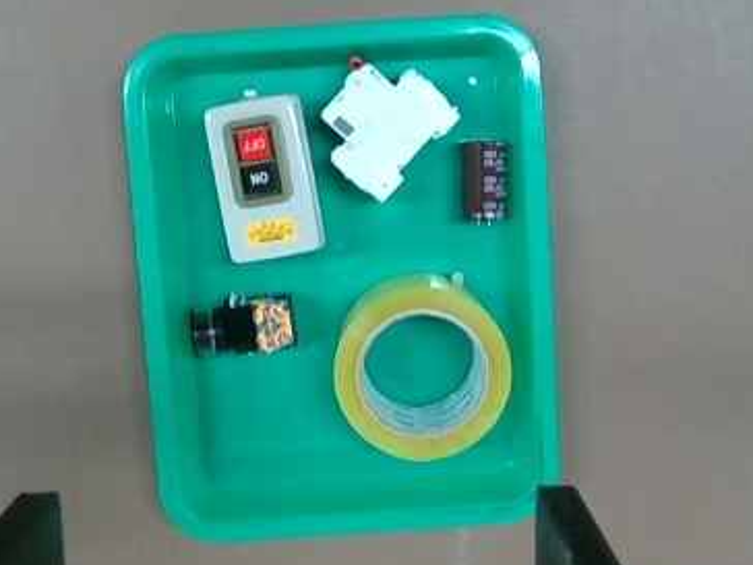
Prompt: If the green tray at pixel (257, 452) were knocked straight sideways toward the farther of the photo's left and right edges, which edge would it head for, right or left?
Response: right

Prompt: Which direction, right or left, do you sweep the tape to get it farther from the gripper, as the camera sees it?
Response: right

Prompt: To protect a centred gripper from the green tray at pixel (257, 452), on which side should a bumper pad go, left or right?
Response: left

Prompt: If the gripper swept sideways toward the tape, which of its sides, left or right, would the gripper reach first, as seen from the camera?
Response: left

